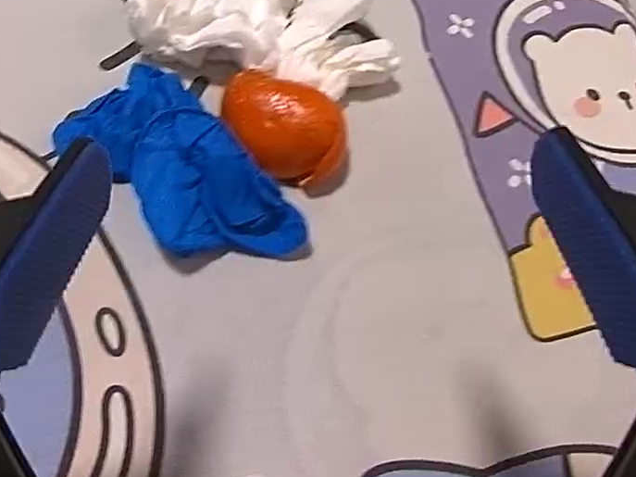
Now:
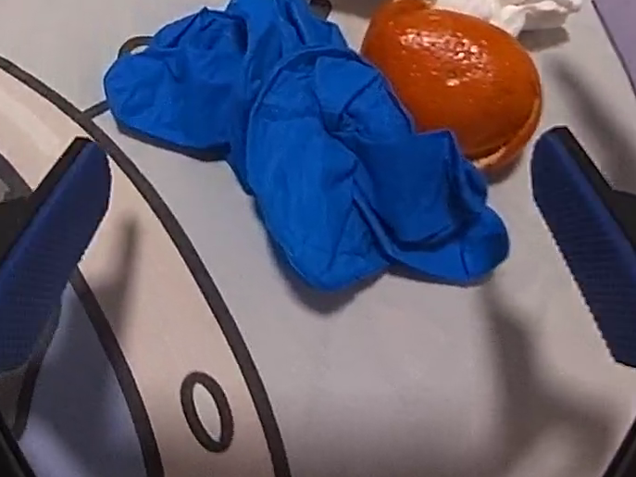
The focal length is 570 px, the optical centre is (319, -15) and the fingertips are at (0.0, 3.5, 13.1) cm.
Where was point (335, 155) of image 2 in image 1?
[184, 173]
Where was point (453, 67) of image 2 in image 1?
[271, 115]
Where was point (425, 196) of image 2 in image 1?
[239, 196]
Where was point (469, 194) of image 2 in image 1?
[267, 193]
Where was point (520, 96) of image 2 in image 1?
[322, 132]
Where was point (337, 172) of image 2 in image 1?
[185, 183]
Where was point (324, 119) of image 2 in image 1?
[180, 151]
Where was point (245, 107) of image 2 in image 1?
[130, 146]
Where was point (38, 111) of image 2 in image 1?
[15, 158]
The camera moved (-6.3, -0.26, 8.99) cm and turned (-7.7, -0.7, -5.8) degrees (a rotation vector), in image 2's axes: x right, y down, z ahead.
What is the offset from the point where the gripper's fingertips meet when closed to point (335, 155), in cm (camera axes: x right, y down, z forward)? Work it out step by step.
In image 1: (184, 173)
Lens distortion: too large to triangulate
Depth by eye ≈ 14.2 cm
Right of the camera ≈ 0.4 cm
Down from the camera ≈ 4.4 cm
From the fingertips = (right, down, depth) − fingertips = (0.4, 4.4, 14.2) − (0.0, 3.5, 13.1) = (0.4, 0.9, 1.1) cm
Between the fingers? maybe
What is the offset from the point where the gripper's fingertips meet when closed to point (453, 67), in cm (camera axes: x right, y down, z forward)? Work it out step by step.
In image 1: (271, 115)
Lens distortion: small
With the camera's turn undone = (271, 115) rotated by (7.7, 0.7, 5.8) degrees = (270, 31)
Disparity in x = 270 − 453 = -183 px
Pixels from centre = 270 − 319 = -49 px
Depth = (focal length × move right − pixels from centre × move ahead) ÷ disparity = (570 × (-6.3) − (-49) × 8.99) ÷ (-183) = (-3591 − (-440.51)) ÷ (-183) = -3150.49 ÷ (-183) = 17.2 cm
Right of the camera = (x − centre x) × depth ÷ focal length = (453 − 319) × 17.2 ÷ 570 = 4.0 cm
Down from the camera = (y − centre y) × depth ÷ focal length = (67 − (-15)) × 17.2 ÷ 570 = 2.5 cm
From the fingertips = (right, down, depth) − fingertips = (4.0, 2.5, 17.2) − (0.0, 3.5, 13.1) = (4.0, -1.0, 4.1) cm
Between the fingers? no
